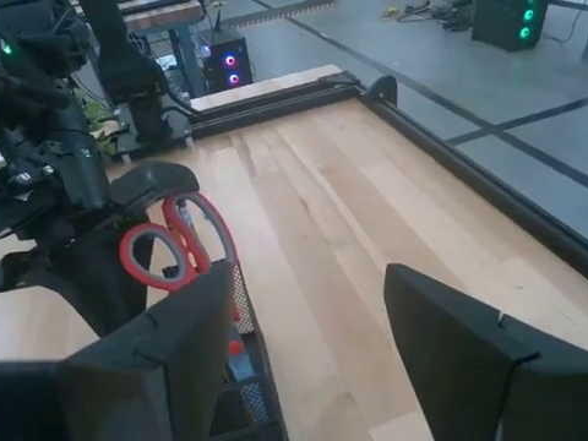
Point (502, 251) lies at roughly 390mm from the camera.
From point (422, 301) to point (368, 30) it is 3989mm.
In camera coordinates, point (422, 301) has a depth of 86mm.
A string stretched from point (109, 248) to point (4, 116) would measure 94mm.
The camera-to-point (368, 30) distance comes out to 3620mm.
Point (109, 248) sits 251mm from the camera.
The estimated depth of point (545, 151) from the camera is 1859mm.
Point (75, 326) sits 387mm from the camera.
